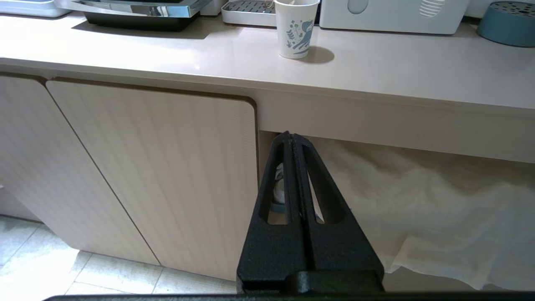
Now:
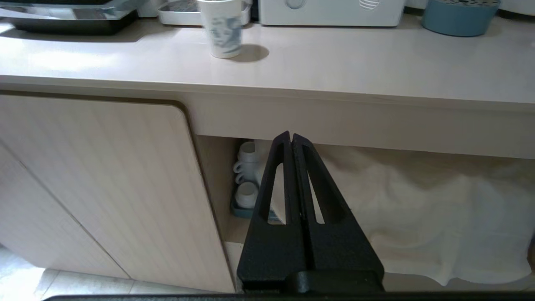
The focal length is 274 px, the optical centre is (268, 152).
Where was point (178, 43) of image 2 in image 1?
[242, 42]
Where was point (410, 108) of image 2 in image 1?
[476, 115]
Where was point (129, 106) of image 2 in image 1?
[203, 100]
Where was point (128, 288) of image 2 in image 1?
[157, 274]
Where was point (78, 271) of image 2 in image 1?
[111, 255]
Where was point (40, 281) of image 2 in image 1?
[75, 262]
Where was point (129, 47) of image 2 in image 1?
[196, 44]
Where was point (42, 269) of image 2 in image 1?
[77, 250]
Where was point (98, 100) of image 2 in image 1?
[174, 93]
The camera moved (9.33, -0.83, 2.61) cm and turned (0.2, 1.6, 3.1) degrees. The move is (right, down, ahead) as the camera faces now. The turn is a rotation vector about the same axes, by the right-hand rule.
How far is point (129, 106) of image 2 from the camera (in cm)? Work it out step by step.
In image 1: (203, 100)
Lens distortion: small
Without the rotation = (203, 100) rotated by (-0.2, -1.6, -3.1) degrees = (192, 104)
Shift in x = 192 − 129 = 63 px
Pixels from centre = 192 − 268 = -76 px
Depth = (focal length × move right − pixels from centre × move ahead) ÷ shift = (274 × 9.33 − (-76) × 2.61) ÷ 63 = (2556.42 − (-198.36)) ÷ 63 = 2754.78 ÷ 63 = 43.7 cm
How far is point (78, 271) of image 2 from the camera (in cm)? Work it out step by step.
In image 1: (111, 255)
Lens distortion: small
Without the rotation = (111, 255) rotated by (-0.2, -1.6, -3.1) degrees = (106, 266)
Shift in x = 106 − 78 = 28 px
Pixels from centre = 106 − 268 = -162 px
Depth = (focal length × move right − pixels from centre × move ahead) ÷ shift = (274 × 9.33 − (-162) × 2.61) ÷ 28 = (2556.42 − (-422.82)) ÷ 28 = 2979.24 ÷ 28 = 106.4 cm
